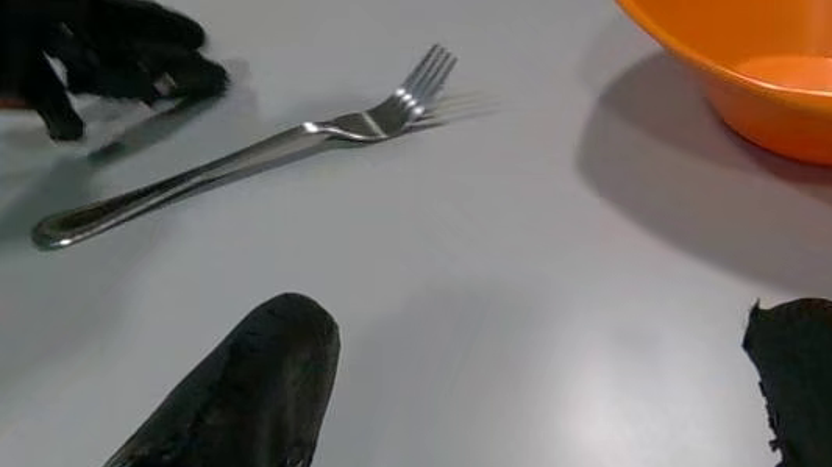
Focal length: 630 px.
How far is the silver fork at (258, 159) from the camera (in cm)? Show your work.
Physical span ~ 18.2 cm
Edges: (56, 249), (448, 76)
Span in the image = sqrt((448 - 56)**2 + (249 - 76)**2) = 428 px
Depth = focal length * physical span / span in the image = 630 * 18.2 / 428 = 26.8 cm
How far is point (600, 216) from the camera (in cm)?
24.5
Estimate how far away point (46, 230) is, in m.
0.243
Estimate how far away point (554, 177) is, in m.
0.261
